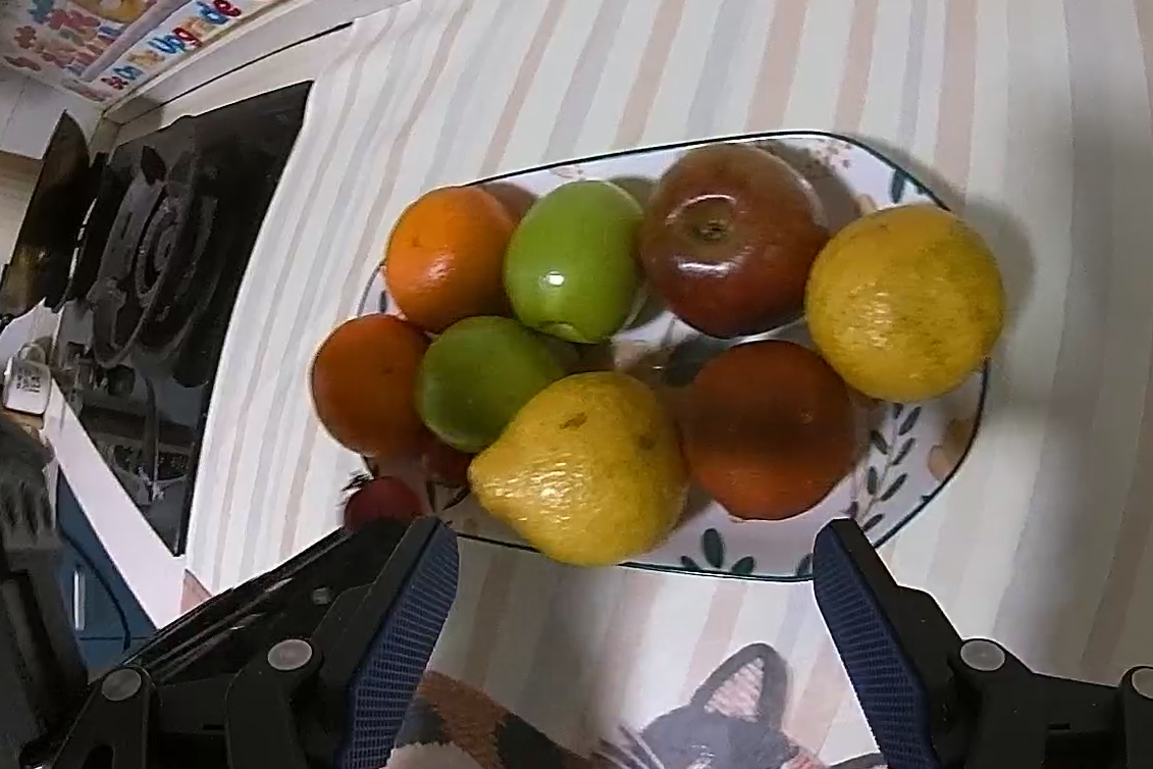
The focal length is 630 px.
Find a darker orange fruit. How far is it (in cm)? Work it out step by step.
Location: (768, 427)
Opposite edges: (706, 365), (827, 495)
Apparent span = √((827 − 706)² + (495 − 365)²) = 178 px
True span ≈ 5.2 cm
Distance from the camera = focal length × true span / apparent span = 630 × 5.2 / 178 = 18.4 cm
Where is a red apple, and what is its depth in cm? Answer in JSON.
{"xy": [732, 239], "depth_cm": 18.0}
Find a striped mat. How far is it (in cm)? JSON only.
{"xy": [1148, 305], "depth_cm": 17.2}
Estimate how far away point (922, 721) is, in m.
0.067
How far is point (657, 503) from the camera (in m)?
0.183
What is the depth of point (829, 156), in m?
0.212
